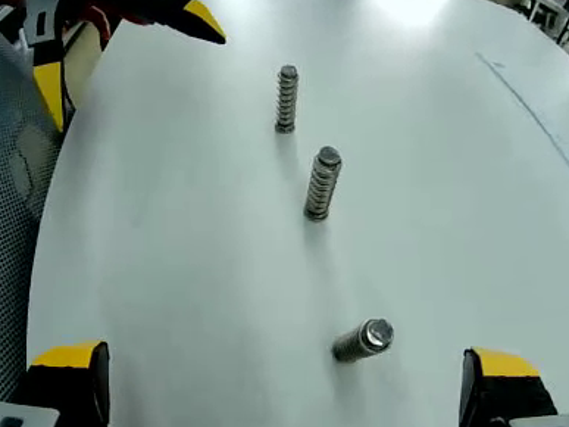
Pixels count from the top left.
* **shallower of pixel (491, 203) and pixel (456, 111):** pixel (491, 203)
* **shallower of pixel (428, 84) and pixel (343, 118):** pixel (343, 118)
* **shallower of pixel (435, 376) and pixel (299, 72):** pixel (435, 376)
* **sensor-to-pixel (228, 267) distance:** 189 mm
